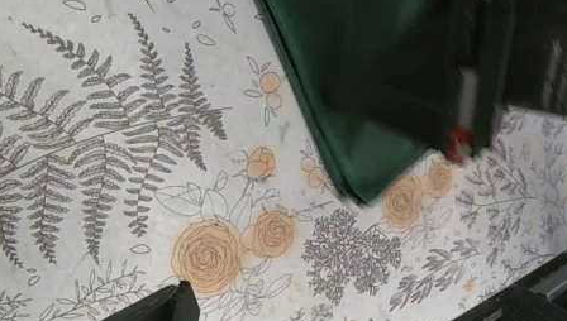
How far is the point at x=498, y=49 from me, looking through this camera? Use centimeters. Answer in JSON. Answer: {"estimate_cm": 22.0}
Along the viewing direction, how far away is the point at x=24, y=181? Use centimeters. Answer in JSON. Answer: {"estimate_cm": 23.5}
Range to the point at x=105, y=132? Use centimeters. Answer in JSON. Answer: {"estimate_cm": 25.4}
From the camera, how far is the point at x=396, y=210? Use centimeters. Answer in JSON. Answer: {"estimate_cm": 36.3}
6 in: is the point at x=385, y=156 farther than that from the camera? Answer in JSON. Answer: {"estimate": true}
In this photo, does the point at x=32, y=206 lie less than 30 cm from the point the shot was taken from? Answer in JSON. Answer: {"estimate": true}
